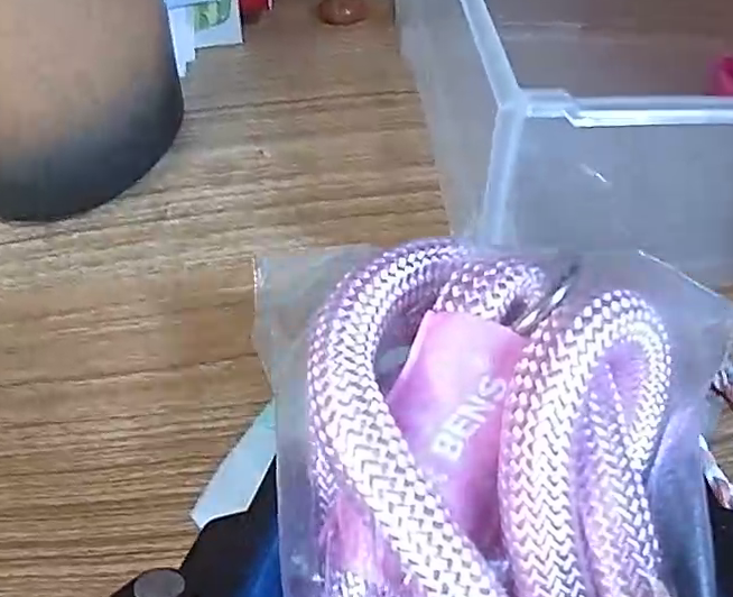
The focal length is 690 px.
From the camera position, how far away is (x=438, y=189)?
0.219m

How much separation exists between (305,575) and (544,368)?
1.81 inches

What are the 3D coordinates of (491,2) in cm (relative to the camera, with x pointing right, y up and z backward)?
(5.0, 12.6, -27.0)

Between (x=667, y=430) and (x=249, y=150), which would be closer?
(x=667, y=430)

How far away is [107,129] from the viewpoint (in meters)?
0.196

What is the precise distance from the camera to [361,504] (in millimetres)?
94

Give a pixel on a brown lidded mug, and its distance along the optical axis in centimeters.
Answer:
(26, 26), 15.8 centimeters

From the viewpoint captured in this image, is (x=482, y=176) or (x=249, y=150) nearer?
(x=482, y=176)

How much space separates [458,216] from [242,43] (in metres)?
0.146

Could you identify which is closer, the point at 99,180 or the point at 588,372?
the point at 588,372

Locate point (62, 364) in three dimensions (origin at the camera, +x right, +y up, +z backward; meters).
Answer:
(-0.087, -0.019, -0.181)

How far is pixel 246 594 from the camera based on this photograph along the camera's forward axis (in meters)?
0.083

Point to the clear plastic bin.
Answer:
(712, 194)

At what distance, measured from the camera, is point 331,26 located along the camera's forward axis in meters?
0.282

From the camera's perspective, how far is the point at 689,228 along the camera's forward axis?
0.163 meters

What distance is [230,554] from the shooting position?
0.297 feet

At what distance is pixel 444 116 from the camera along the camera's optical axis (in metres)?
0.198

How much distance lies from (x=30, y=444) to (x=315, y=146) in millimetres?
134

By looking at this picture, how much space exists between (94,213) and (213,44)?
0.329 ft
